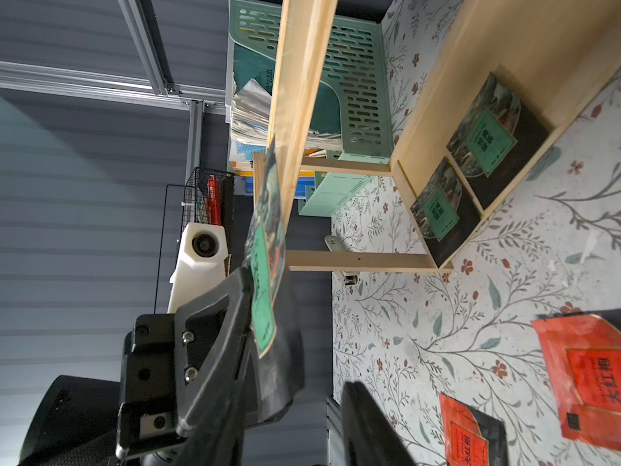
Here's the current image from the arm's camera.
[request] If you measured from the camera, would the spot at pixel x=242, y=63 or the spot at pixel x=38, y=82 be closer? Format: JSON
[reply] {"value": "spot at pixel x=242, y=63"}
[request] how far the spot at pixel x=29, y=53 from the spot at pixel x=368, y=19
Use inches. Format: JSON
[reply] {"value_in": 30.0}
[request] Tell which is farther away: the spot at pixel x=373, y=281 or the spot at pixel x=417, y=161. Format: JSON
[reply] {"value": "spot at pixel x=373, y=281"}
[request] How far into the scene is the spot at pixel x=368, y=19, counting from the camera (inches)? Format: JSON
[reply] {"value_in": 22.7}
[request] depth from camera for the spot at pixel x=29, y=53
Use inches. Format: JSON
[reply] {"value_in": 25.1}
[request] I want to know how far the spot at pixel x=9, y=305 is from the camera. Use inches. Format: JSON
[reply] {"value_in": 24.4}
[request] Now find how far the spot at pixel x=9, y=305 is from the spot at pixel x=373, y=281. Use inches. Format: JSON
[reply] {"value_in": 30.9}
